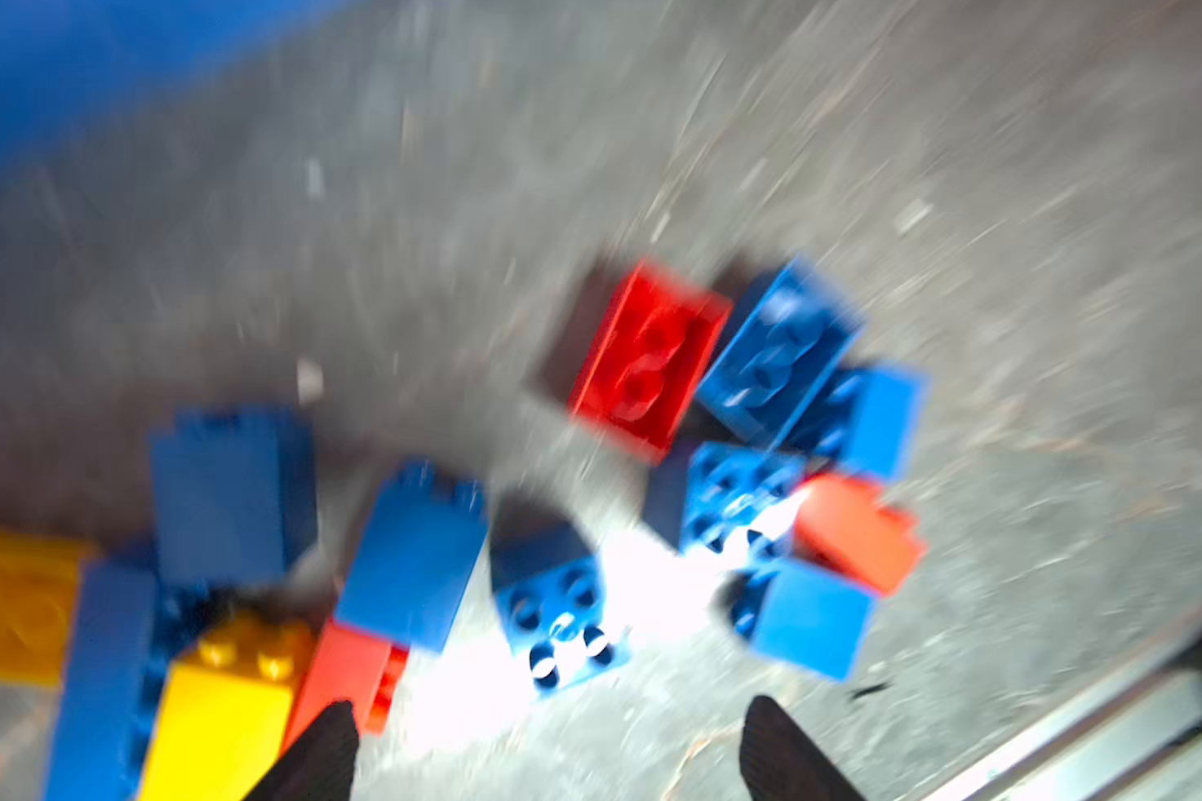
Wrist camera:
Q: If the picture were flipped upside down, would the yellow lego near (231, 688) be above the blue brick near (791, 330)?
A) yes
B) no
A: A
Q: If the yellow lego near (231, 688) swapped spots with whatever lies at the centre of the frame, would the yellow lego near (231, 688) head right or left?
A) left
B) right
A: B
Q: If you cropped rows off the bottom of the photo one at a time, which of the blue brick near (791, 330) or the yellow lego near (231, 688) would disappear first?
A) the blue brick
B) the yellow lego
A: B
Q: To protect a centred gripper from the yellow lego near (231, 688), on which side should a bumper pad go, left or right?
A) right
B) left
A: B
